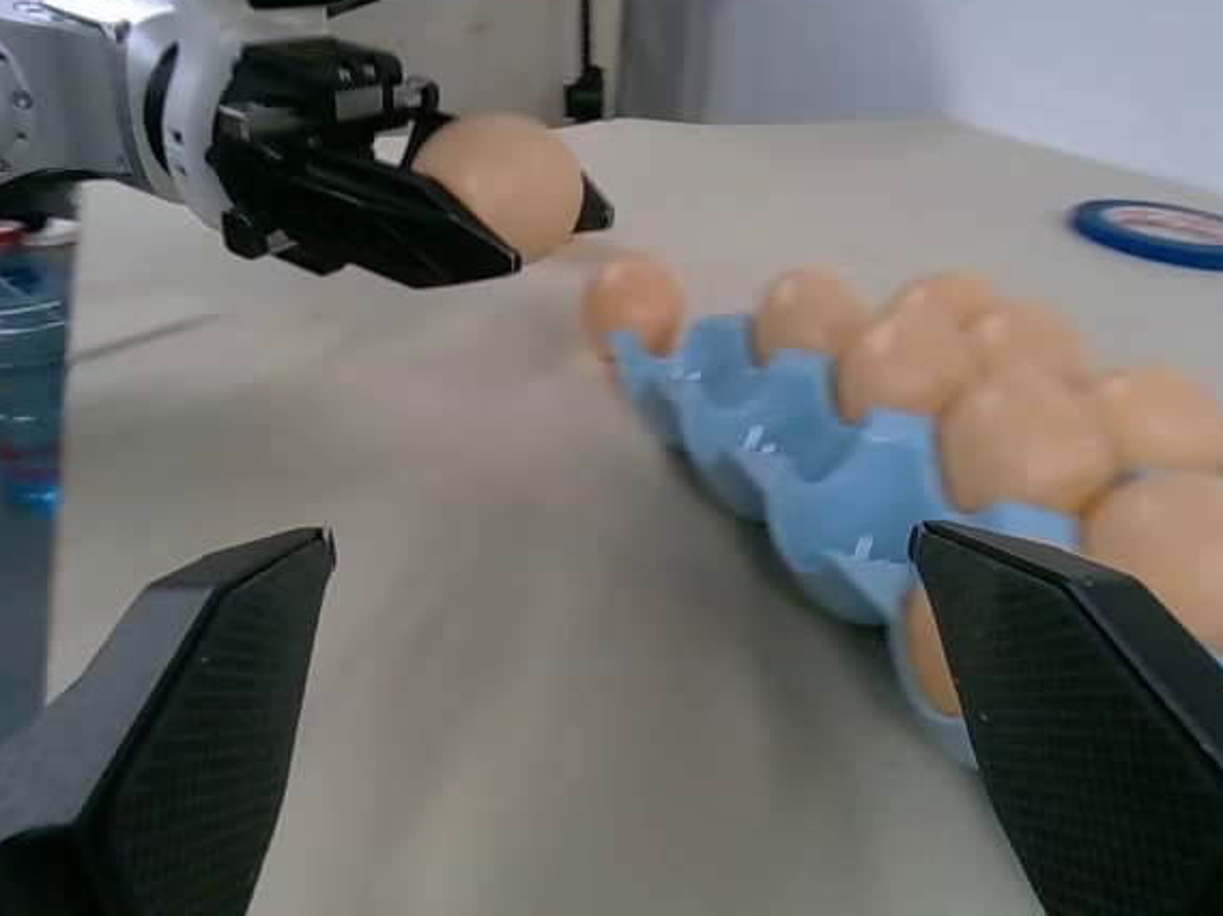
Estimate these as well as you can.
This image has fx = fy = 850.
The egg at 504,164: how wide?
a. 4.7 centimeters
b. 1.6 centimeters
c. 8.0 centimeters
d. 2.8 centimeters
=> a
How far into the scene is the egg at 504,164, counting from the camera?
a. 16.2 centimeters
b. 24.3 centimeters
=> b
